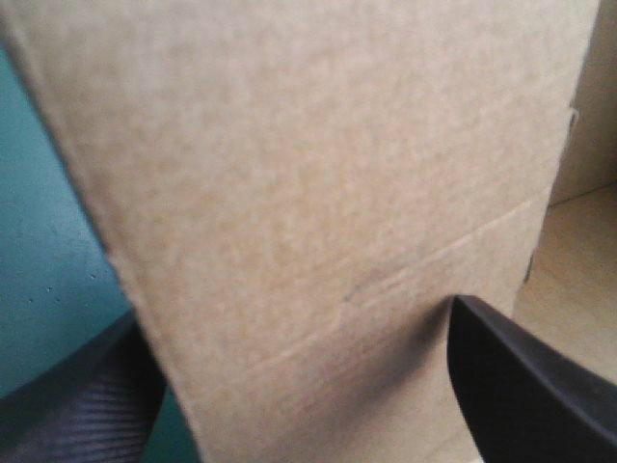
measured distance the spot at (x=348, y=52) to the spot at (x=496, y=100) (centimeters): 3.9
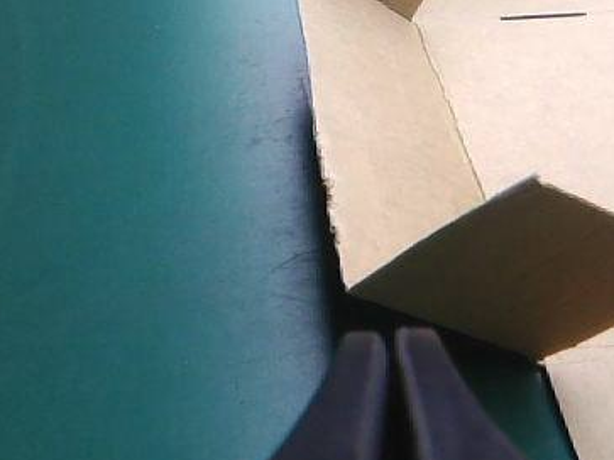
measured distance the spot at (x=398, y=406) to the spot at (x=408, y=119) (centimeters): 33.6
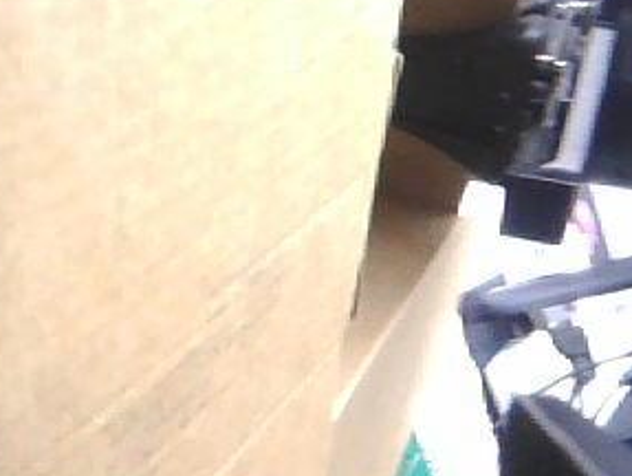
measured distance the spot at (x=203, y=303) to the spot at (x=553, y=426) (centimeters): 6.4
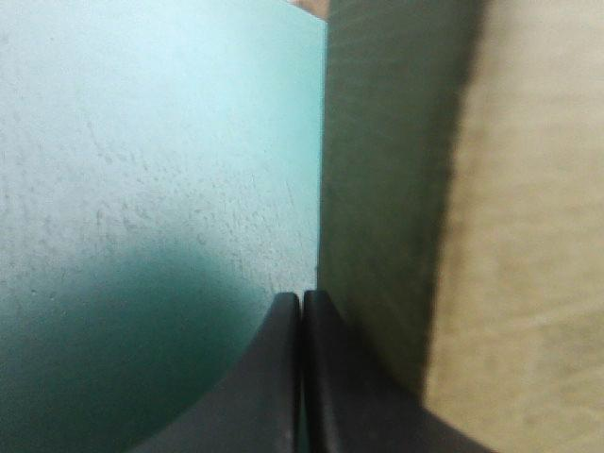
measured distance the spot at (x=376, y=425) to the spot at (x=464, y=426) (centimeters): 2.3
